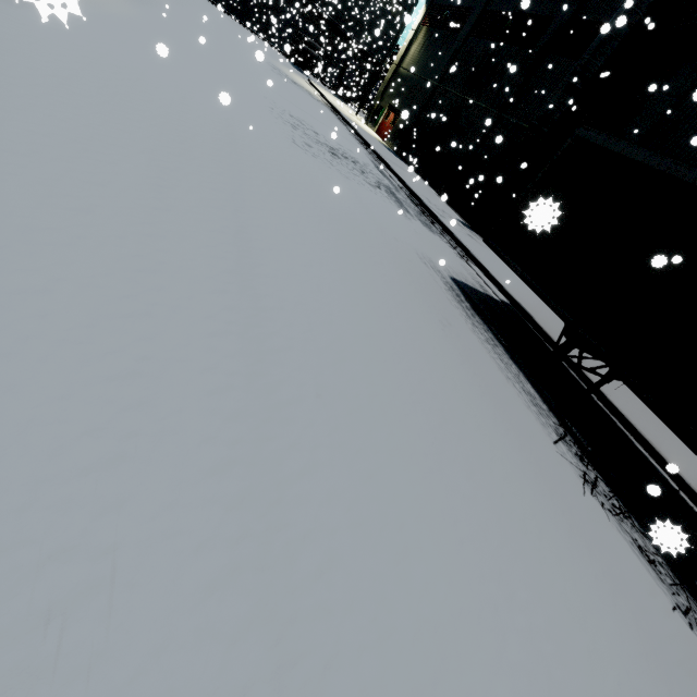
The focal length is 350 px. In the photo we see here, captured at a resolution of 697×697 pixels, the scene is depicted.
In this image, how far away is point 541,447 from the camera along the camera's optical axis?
16.5 feet

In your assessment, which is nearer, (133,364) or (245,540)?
(245,540)

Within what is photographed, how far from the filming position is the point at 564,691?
246cm

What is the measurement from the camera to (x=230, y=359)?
117 inches

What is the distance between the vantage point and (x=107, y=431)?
2041 millimetres

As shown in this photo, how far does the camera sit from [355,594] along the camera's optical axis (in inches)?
84.6

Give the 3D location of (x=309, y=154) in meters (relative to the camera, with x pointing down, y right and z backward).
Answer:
(-5.99, -1.19, -10.73)

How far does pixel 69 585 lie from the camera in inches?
60.1

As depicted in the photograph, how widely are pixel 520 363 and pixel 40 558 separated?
24.8 ft

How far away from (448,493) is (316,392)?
60.8 inches

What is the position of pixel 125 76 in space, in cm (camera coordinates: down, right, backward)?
(-519, -426, -666)

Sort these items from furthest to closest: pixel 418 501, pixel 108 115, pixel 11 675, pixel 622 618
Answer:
1. pixel 108 115
2. pixel 622 618
3. pixel 418 501
4. pixel 11 675

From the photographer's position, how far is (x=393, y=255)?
783 centimetres

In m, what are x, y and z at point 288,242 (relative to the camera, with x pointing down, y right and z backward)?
(-1.61, -0.92, -5.28)

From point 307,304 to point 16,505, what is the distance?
123 inches

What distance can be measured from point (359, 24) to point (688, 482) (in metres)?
61.4

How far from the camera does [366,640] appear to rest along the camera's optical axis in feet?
6.56

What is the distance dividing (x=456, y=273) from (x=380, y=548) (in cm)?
877

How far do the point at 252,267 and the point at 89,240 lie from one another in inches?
62.5

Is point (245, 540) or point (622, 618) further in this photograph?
point (622, 618)

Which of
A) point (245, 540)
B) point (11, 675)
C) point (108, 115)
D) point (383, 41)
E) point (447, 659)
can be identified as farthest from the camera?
point (383, 41)

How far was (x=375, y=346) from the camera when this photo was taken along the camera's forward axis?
4.45 meters
